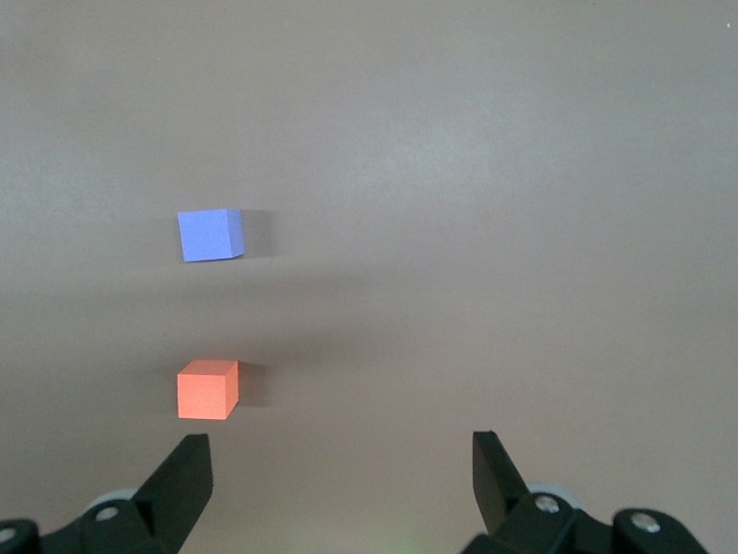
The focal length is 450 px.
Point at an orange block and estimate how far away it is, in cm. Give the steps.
Position in the image: (209, 381)
Endpoints: (178, 390), (238, 390)
Span in the image = 238 − 178 = 60 px
Actual span ≈ 7.7 cm
Distance = focal length × actual span ÷ span in the image = 450 × 7.7 ÷ 60 = 57.8 cm
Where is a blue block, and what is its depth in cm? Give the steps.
Position in the image: (211, 233)
Endpoints: (181, 238), (242, 230)
Span in the image = √((242 − 181)² + (238 − 230)²) = 62 px
Actual span ≈ 7.4 cm
Distance = focal length × actual span ÷ span in the image = 450 × 7.4 ÷ 62 = 53.7 cm
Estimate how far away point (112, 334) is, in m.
0.617
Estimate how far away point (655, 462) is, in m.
0.653
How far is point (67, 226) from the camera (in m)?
0.594
